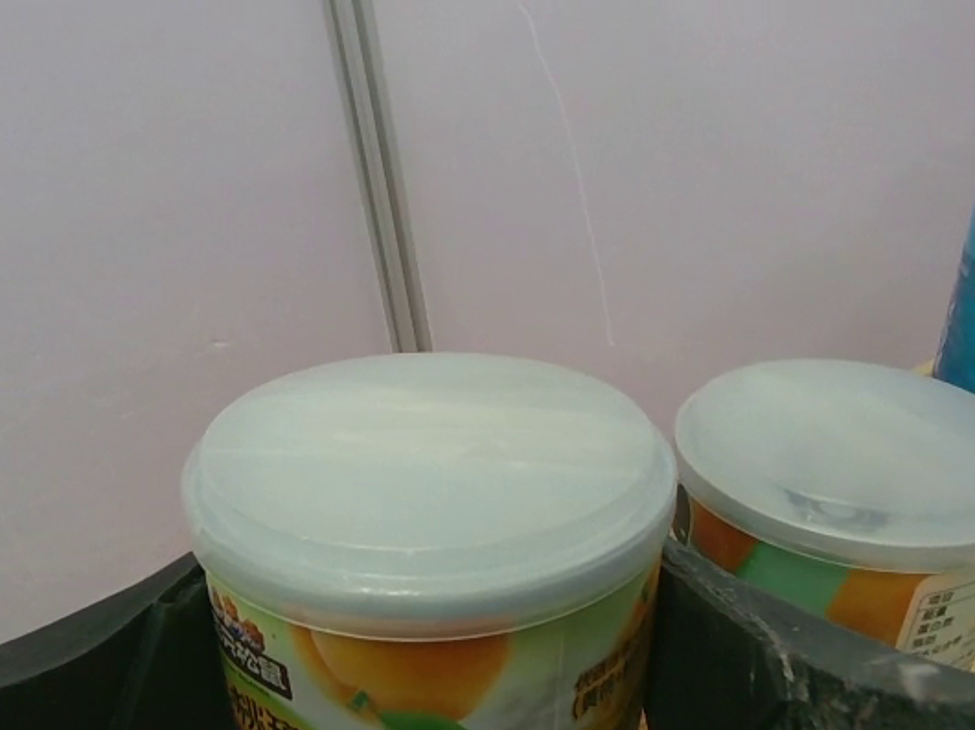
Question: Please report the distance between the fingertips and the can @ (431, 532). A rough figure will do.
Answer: 0.07 meters.

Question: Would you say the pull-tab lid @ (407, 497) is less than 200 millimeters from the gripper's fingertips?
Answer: yes

